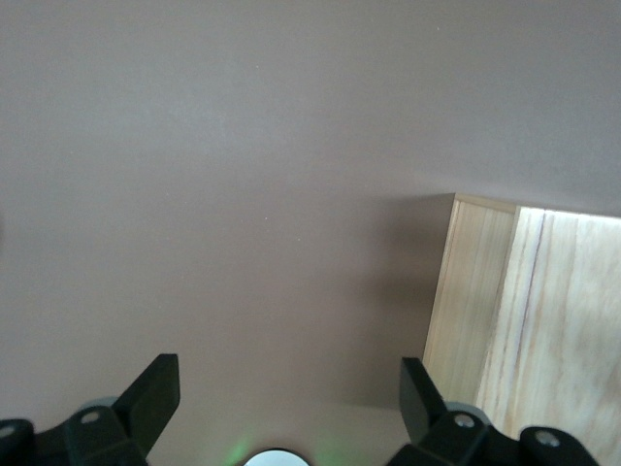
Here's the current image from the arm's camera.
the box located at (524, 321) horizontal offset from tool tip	Right by 26.0 cm
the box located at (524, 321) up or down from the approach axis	Down
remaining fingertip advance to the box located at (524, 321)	27.4 cm
